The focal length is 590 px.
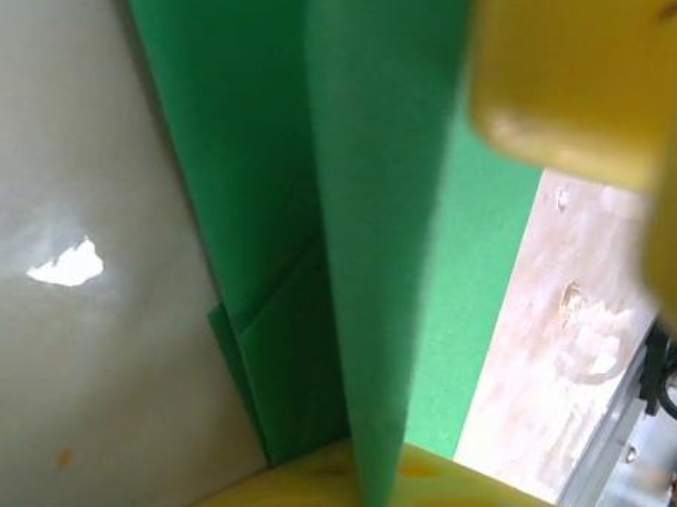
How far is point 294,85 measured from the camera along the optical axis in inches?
2.51

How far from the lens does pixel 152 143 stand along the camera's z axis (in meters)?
0.054

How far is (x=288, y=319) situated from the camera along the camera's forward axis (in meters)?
0.074

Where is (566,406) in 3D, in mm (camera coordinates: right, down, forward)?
(80, 54, 199)

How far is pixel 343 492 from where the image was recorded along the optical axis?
7.3 cm

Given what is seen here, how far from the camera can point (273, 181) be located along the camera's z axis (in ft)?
0.215

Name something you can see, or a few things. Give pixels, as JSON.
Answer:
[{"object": "paper", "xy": [380, 190]}]

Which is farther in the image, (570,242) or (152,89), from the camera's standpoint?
(570,242)

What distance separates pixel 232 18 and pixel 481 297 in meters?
0.079

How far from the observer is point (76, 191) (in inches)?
1.97

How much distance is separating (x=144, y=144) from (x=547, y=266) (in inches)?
4.54

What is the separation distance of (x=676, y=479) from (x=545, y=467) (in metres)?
0.629

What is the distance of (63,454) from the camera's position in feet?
0.182

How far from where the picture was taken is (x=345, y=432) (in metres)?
0.091

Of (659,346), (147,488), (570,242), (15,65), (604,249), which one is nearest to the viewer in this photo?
(15,65)

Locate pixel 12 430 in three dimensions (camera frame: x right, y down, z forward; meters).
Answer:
(-0.028, 0.015, 0.051)

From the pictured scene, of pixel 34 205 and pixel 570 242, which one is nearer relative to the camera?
pixel 34 205
